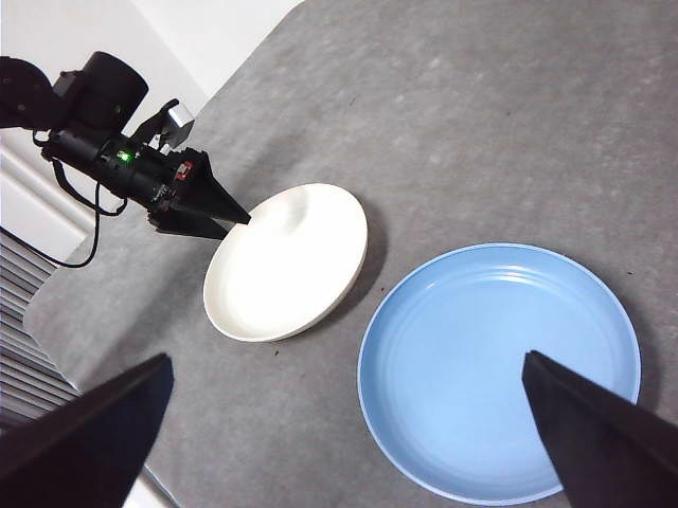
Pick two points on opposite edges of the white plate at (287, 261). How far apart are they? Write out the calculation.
Real size ≈ 19.6 cm
Edges: (219, 331), (354, 197)
Size in the image = √((354 − 219)² + (331 − 197)²) = 190 px
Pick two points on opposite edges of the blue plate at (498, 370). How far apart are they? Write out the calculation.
Real size ≈ 19.6 cm
Edges: (405, 473), (581, 266)
Size in the image = √((581 − 405)² + (473 − 266)²) = 272 px
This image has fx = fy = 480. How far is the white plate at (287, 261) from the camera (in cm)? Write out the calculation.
Depth = focal length × real size ÷ size in the image = 480 × 19.6 ÷ 190 = 49.5 cm
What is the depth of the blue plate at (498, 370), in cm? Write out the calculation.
Depth = focal length × real size ÷ size in the image = 480 × 19.6 ÷ 272 = 34.6 cm
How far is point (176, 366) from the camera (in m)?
0.518
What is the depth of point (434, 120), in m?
0.563
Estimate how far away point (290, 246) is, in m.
0.540
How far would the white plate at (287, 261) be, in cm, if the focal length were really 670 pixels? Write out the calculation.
Depth = focal length × real size ÷ size in the image = 670 × 19.6 ÷ 190 = 69.1 cm
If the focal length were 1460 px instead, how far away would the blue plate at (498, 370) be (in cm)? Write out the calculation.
Depth = focal length × real size ÷ size in the image = 1460 × 19.6 ÷ 272 = 105.2 cm
